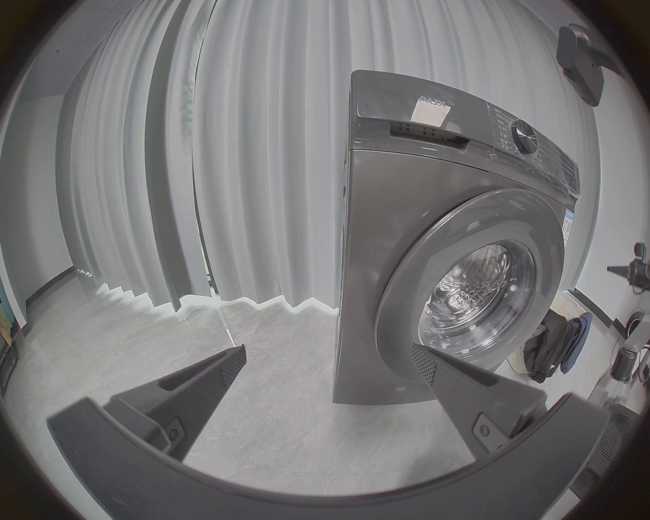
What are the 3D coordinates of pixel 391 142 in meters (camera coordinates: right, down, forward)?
(0.089, -0.154, 0.197)

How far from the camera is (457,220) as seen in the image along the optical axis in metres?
0.22

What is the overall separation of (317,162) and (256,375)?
2.979ft

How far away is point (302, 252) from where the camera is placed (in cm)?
87.9

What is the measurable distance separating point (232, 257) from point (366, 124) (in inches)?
36.78

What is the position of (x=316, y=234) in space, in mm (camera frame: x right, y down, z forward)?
(-35, -117, 821)

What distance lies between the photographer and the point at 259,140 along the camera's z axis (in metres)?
0.68

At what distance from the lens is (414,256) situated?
23.3 centimetres

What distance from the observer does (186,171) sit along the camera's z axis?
685 mm

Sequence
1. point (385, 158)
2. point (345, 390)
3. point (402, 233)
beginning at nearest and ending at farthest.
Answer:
point (385, 158) < point (402, 233) < point (345, 390)

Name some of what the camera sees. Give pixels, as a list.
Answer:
- machine [460, 237]
- black garment [548, 341]

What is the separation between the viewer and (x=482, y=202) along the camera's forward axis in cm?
20.5

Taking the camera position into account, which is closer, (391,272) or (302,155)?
(391,272)

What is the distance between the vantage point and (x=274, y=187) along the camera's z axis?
2.464 feet

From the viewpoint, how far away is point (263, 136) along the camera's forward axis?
0.67m

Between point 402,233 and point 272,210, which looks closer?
point 402,233

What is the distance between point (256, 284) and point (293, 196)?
0.52 metres

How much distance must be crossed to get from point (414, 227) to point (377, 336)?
19.8 centimetres
